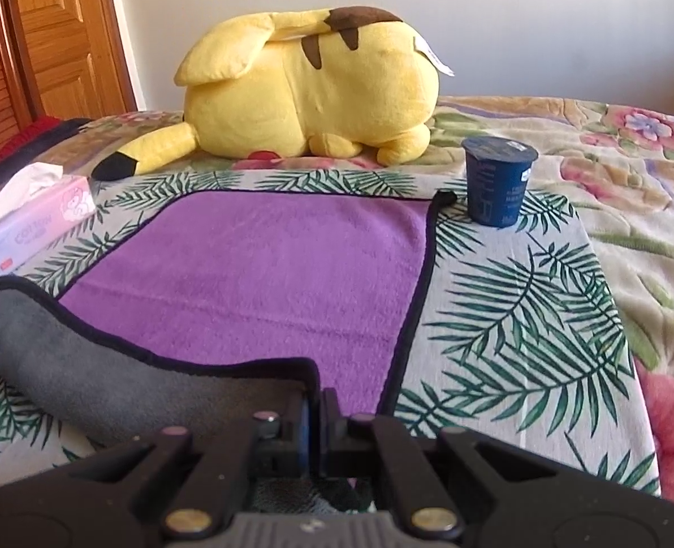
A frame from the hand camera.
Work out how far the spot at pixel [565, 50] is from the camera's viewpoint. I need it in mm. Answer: 1175
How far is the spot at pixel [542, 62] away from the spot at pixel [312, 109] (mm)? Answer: 1167
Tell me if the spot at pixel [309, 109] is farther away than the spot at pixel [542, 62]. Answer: no
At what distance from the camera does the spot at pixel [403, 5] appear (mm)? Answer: 1267
